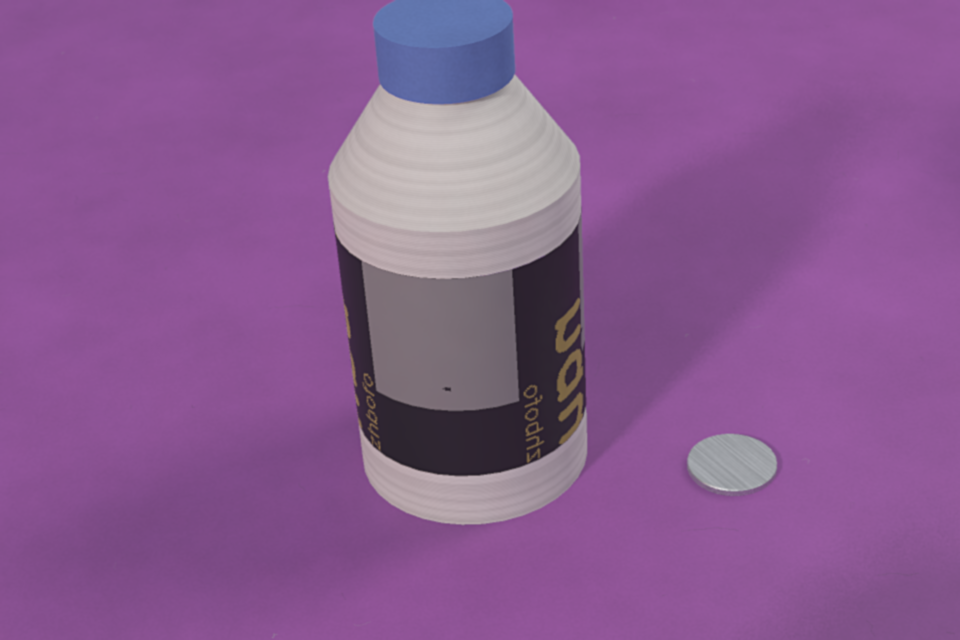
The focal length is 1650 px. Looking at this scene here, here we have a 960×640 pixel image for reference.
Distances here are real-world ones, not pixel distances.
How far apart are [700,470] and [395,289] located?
95 mm

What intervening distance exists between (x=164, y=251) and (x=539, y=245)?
0.607 feet

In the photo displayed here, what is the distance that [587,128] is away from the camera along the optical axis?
558 millimetres

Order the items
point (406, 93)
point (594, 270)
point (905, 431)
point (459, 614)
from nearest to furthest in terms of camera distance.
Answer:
1. point (406, 93)
2. point (459, 614)
3. point (905, 431)
4. point (594, 270)

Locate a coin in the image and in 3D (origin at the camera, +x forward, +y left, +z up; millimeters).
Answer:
[732, 465], at (405, -62, -36)

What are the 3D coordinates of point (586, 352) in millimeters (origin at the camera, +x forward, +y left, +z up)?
(451, -29, -9)

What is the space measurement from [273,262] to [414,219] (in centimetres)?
15.6

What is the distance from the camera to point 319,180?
539 mm

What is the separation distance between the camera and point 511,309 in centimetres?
36.3

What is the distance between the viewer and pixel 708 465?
405mm

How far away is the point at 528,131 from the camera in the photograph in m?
0.36

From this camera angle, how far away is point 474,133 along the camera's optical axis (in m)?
0.35

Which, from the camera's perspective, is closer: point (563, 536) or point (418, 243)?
point (418, 243)

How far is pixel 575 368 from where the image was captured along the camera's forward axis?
1.276 ft

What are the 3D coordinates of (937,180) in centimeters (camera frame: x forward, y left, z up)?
(51.6, -14.4, 4.4)

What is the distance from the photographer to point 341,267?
37.7 centimetres

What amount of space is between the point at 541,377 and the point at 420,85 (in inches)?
2.97

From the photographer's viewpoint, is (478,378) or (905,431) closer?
(478,378)
